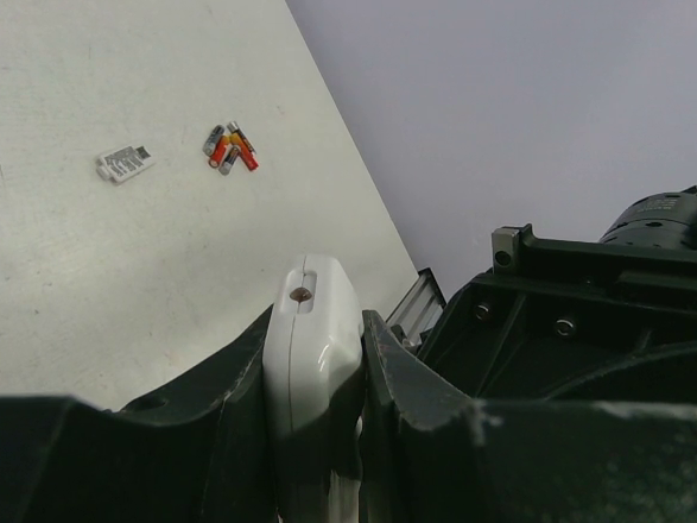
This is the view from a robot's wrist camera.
- I'd like the distance from the camera to the spot at (189, 7). Give it in cm. Round it.
- 52 centimetres
- How far into the scene is the spot at (565, 394), counting from the camera? Give it in cm. Round it.
- 13 centimetres
- How far away does the spot at (198, 313) sit from the point where this was shot? Give it in cm. Round it.
- 38 centimetres
- depth from camera for the spot at (321, 360)
Give it in cm. Round it.
- 9 centimetres
- If I'm looking through this camera, how far away is the spot at (388, 218)? Give it in cm. Round it.
- 79 centimetres
- The spot at (189, 7) is how far from the spot at (388, 218)? Give it in cm. Round it.
- 42 centimetres
